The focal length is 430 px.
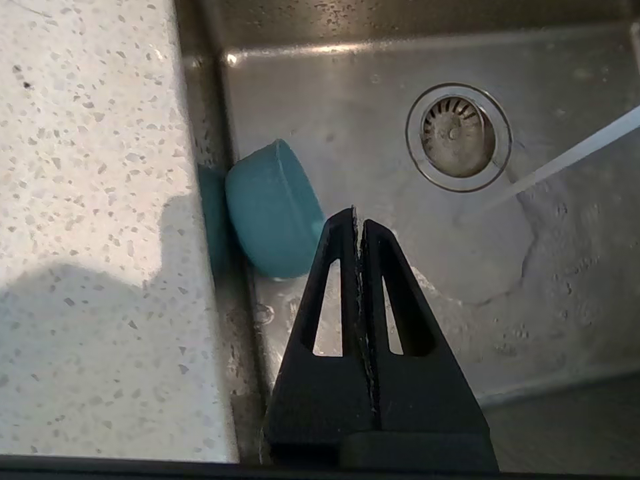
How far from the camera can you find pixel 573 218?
49.1 cm

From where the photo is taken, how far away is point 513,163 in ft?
1.595

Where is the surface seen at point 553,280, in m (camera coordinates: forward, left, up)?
(0.480, -0.256, -0.044)

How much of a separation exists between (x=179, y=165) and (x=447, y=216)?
1.113 ft

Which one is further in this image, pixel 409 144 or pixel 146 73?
pixel 409 144

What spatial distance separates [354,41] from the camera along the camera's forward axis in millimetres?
456

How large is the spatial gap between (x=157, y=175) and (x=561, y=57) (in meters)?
0.509

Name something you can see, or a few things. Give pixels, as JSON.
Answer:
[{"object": "small teal-blue bowl", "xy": [272, 207]}]

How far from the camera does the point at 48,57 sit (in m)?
0.184

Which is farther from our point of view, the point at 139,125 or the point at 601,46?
the point at 601,46

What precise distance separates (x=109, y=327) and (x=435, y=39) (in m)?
0.448

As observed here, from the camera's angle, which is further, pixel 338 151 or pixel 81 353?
pixel 338 151

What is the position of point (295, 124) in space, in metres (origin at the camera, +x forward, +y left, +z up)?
(0.445, 0.024, 0.117)

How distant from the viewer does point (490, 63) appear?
0.494 m

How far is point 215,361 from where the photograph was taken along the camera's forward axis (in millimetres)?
183

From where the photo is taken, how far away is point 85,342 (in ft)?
0.568

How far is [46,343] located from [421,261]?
1.174ft

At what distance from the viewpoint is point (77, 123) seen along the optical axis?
0.184m
